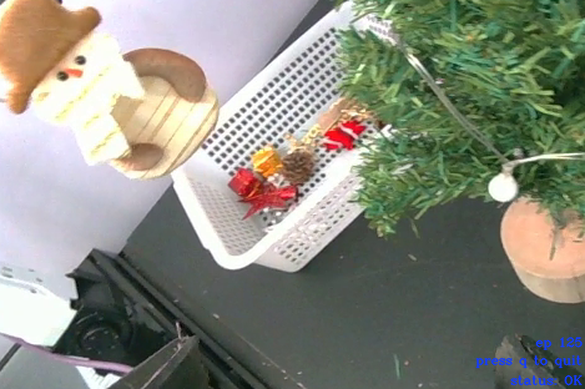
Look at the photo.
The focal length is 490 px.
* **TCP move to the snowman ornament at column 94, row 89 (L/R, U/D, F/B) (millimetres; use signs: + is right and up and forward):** (-131, 9, 173)
